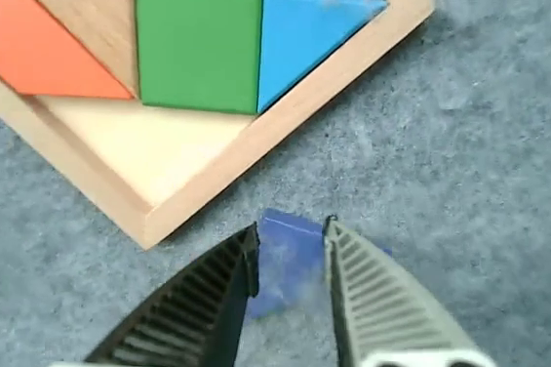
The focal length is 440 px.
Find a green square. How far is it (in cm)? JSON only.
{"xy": [199, 31], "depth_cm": 12.7}
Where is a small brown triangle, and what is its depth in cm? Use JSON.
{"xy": [93, 3], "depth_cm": 12.6}
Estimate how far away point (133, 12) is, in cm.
12.7
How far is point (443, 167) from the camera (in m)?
0.15
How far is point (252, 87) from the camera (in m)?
0.13
